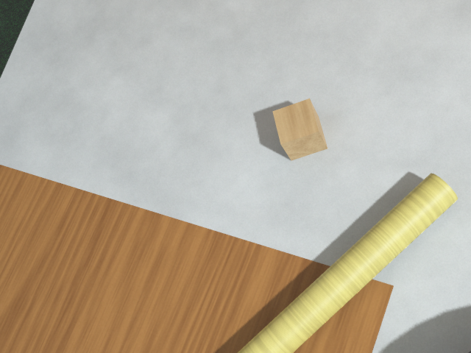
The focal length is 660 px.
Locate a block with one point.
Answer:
(299,129)

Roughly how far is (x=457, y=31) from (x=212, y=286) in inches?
10.57

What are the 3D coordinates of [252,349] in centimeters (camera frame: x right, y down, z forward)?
(1.1, 11.4, 43.2)

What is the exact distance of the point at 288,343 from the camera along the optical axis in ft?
1.41

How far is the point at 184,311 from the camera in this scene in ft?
1.60

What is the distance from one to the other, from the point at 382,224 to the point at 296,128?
0.319 ft

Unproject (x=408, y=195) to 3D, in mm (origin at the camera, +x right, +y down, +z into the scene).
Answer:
(116, 13, 440)

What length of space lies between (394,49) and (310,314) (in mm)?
221

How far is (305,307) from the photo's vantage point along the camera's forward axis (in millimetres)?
430

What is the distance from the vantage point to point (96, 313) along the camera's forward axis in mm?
512

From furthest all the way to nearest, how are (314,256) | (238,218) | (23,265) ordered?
(23,265) → (238,218) → (314,256)

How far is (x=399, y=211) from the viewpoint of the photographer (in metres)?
0.43

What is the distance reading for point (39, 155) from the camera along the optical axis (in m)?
0.60

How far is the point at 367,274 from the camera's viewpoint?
0.43m

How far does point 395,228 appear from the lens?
0.43m

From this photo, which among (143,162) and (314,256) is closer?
(314,256)

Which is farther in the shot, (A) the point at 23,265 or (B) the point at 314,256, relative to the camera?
(A) the point at 23,265

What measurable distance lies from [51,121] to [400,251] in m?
0.34
